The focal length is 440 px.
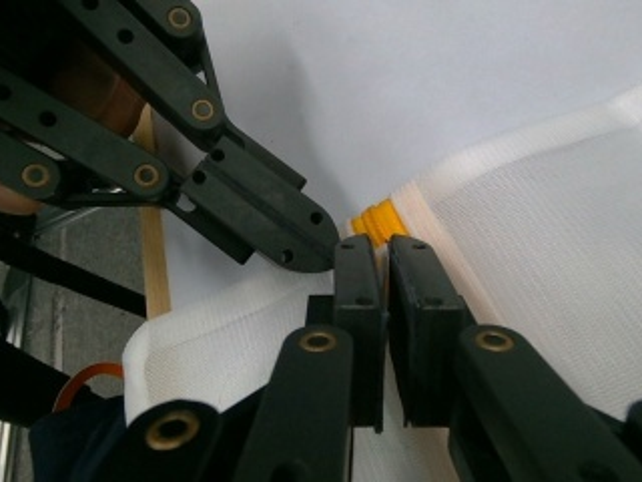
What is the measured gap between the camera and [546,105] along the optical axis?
0.128 metres

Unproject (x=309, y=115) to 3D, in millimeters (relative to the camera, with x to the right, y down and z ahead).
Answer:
(-4, -46, 159)

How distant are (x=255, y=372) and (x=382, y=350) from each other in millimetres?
54

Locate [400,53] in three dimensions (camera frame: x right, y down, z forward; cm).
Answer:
(3.0, -6.9, 16.0)

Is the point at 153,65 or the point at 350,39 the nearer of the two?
the point at 153,65

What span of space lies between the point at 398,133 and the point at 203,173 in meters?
0.068

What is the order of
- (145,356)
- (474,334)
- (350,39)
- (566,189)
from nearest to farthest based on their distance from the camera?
(474,334) < (566,189) < (145,356) < (350,39)

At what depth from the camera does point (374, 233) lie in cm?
11.3

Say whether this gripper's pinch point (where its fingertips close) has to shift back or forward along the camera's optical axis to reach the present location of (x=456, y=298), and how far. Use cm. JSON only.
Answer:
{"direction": "back", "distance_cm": 4.3}

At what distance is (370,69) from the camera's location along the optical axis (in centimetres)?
16.1

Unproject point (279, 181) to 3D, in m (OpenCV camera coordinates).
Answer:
(-0.010, -0.014, 0.104)

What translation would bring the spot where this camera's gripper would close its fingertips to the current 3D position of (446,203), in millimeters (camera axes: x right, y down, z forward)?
(18, -16, 1)

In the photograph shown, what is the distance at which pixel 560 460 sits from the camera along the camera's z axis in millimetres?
41

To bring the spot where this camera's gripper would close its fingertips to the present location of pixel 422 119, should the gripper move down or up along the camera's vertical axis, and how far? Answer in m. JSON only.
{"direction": "up", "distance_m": 0.046}

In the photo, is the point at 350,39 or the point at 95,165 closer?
the point at 95,165

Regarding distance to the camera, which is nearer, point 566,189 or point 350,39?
point 566,189

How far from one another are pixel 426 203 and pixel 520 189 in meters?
0.024

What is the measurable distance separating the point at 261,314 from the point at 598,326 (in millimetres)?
85

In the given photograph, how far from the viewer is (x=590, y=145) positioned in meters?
0.111

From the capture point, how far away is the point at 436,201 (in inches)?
4.47

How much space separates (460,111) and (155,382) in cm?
12.4

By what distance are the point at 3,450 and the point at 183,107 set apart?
119.8 cm

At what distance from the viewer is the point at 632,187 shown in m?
0.103

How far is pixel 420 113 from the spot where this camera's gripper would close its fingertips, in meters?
0.061

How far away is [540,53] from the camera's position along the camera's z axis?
139mm

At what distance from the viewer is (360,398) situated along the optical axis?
6.9 cm

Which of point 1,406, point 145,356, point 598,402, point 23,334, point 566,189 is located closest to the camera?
point 598,402
